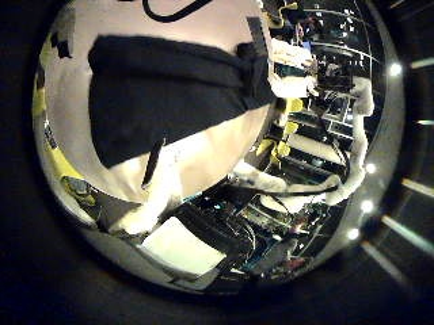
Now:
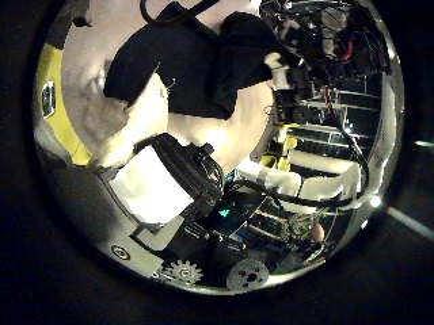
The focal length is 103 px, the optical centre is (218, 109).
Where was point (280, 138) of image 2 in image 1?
[280, 122]
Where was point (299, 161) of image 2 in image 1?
[298, 146]
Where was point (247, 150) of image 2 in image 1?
[238, 158]
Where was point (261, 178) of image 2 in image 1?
[252, 178]
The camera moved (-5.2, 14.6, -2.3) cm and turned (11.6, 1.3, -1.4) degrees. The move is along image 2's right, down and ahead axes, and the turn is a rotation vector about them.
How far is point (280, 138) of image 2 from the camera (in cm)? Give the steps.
Match in image 1: (280, 122)
Lens distortion: too large to triangulate
Depth by eye ~ 339.4 cm
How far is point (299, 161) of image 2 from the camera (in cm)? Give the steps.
Match in image 1: (298, 146)
Lens distortion: too large to triangulate
Depth by eye ~ 276.6 cm
